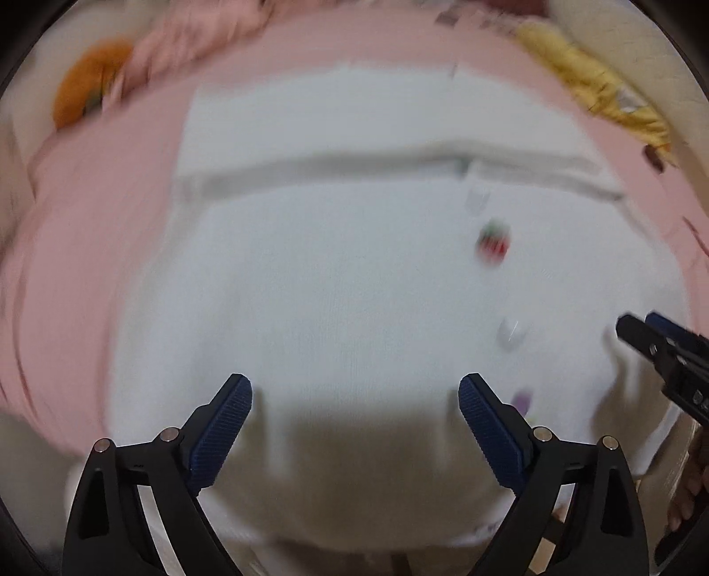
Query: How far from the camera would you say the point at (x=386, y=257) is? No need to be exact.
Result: ~0.17 metres.
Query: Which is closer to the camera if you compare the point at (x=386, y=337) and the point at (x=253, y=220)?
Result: The point at (x=386, y=337).
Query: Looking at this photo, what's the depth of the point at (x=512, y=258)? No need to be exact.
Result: ~0.16 metres.
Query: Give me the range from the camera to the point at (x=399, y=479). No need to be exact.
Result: ~0.12 metres.
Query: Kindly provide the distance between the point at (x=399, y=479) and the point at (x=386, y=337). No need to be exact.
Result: ~0.08 metres.
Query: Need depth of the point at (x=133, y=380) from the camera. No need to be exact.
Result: ~0.14 metres.
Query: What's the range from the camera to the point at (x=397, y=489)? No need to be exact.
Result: ~0.12 metres.
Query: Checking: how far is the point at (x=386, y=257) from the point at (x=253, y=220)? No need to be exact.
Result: ~0.10 metres.
